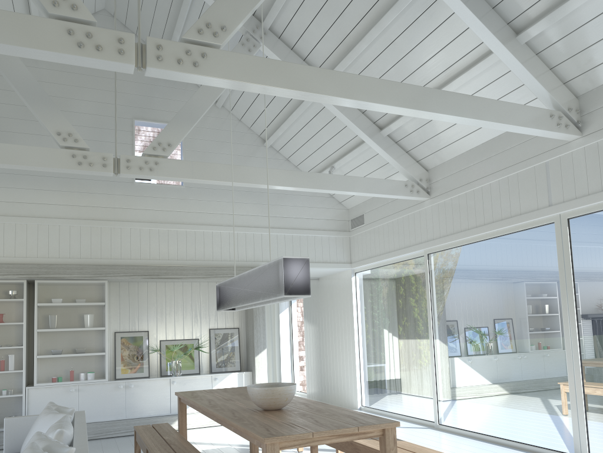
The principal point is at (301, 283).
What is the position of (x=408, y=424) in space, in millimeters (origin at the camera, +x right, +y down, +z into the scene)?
(1518, 1986, 7332)

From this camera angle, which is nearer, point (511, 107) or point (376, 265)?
point (511, 107)

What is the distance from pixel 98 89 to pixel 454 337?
244 inches

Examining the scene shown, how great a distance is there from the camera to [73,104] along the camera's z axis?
24.7 ft

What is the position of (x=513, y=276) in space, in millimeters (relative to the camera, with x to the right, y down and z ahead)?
(2339, -79, 5720)

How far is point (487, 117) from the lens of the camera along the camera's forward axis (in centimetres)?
446

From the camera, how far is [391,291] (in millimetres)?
8044

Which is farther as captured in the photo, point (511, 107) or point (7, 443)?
point (7, 443)

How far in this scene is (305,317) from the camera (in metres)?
10.9

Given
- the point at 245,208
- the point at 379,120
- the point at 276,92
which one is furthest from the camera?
the point at 245,208

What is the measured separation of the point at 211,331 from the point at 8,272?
2981 mm

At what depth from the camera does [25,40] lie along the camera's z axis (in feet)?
10.1

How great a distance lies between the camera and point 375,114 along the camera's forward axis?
21.9 feet

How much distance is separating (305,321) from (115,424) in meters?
4.70

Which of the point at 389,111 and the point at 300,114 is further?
the point at 300,114

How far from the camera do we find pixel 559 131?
479cm

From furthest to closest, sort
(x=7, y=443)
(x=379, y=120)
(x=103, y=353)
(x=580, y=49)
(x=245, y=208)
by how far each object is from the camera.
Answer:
(x=245, y=208) > (x=103, y=353) > (x=379, y=120) > (x=7, y=443) > (x=580, y=49)

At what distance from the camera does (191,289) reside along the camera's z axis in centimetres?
828

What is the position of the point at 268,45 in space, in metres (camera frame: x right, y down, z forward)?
(-0.40, -2.89, 6.30)

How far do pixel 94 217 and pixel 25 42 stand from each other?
464 centimetres

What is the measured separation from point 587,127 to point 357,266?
4.50 metres

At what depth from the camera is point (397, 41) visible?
551cm

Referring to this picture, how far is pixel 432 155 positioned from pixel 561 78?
6.71 ft
